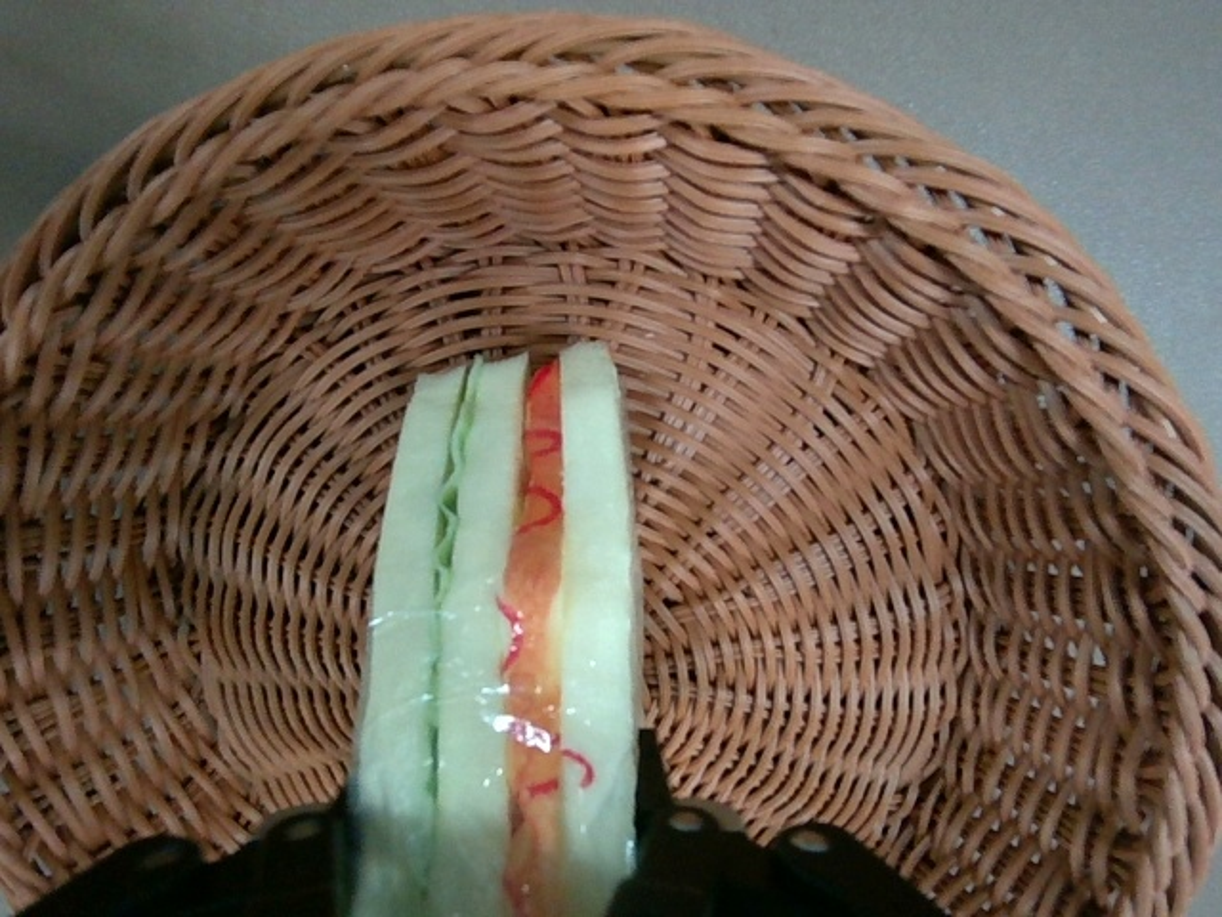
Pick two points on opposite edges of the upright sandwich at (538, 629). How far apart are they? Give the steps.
Physical span ~ 4.9 cm
Edges: (369, 629), (640, 629)
Apparent span = 640 - 369 = 271 px
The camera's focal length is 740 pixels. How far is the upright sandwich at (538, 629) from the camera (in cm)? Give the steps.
Depth = focal length * physical span / apparent span = 740 * 4.9 / 271 = 13.4 cm
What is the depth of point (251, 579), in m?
0.198
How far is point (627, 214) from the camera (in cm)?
15.6
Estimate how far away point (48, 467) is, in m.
0.169
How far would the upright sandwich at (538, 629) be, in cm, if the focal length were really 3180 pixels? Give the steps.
Depth = focal length * physical span / apparent span = 3180 * 4.9 / 271 = 57.5 cm
